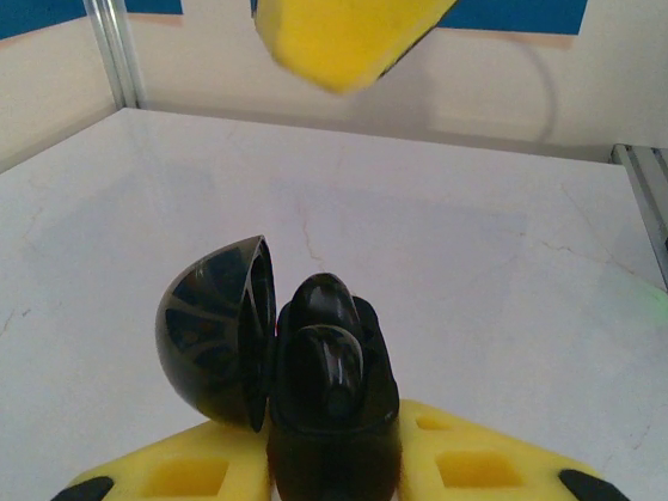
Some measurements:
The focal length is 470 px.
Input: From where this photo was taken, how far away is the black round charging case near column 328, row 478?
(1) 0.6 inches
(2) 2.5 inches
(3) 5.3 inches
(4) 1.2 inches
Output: 2
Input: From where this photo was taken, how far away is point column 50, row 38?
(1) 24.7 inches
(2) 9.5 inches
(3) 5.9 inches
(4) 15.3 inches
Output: 1
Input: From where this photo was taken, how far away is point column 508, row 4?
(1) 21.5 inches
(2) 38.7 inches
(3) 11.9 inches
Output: 1
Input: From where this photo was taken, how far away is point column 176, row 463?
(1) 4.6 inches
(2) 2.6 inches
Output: 2
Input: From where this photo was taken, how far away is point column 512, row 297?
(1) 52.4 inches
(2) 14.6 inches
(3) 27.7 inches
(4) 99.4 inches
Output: 2
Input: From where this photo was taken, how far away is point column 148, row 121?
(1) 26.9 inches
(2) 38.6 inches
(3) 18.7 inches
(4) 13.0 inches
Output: 1
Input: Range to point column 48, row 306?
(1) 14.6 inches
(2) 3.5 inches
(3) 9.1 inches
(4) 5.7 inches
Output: 1
